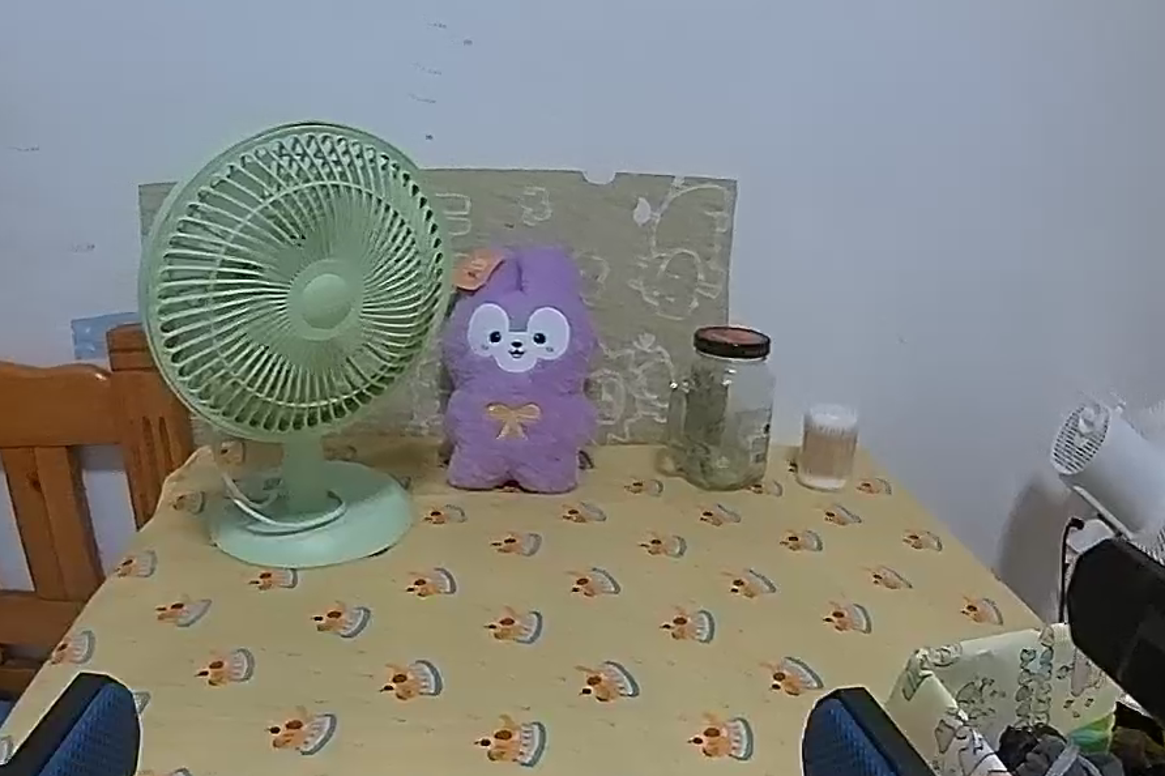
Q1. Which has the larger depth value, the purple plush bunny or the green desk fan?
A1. the purple plush bunny

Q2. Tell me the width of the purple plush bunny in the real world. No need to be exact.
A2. 12 centimeters

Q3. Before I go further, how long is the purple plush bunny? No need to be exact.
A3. 22 centimeters

